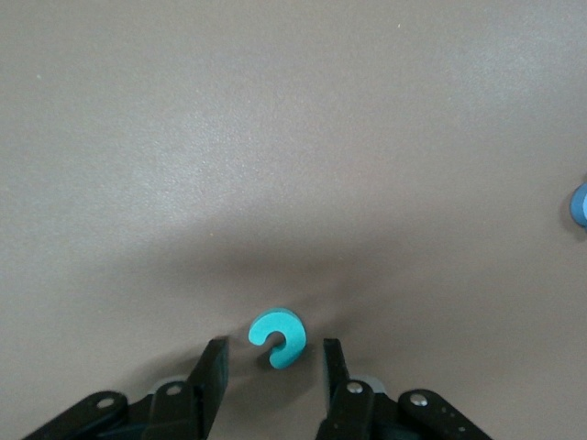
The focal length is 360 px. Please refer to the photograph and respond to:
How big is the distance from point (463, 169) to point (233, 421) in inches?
6.36

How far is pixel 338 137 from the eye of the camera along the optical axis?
0.540ft

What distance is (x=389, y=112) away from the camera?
0.167 meters

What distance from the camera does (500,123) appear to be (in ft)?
0.575

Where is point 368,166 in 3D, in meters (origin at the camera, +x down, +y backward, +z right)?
(-0.027, -0.167, 0.034)

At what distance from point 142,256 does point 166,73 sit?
8.0 cm

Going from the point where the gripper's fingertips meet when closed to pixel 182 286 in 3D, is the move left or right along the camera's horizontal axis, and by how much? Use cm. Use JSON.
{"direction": "left", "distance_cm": 4.0}

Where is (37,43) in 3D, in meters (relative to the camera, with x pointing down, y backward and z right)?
(-0.075, -0.147, -0.108)

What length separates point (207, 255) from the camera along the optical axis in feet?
0.518

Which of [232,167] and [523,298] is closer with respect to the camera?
[232,167]

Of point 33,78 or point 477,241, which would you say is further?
point 477,241

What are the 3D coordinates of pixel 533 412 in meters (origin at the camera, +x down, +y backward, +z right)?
(0.097, -0.182, 0.122)

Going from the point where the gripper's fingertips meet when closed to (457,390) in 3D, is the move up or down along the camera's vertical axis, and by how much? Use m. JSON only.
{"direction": "down", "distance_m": 0.021}

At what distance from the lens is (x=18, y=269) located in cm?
14.8

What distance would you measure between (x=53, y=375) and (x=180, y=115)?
0.125m

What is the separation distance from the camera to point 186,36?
15.5 centimetres

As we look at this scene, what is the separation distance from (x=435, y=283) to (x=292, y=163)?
0.090 m

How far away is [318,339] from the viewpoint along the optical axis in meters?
0.166

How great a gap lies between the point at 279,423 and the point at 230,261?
3.10 inches

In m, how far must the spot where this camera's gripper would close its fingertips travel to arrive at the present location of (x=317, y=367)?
0.021

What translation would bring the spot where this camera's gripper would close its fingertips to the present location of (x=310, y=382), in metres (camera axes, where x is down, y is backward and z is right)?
(0.012, -0.001, 0.017)

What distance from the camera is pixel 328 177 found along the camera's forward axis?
164mm

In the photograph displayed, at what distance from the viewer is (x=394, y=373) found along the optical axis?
0.171m

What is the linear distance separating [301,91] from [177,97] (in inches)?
2.16
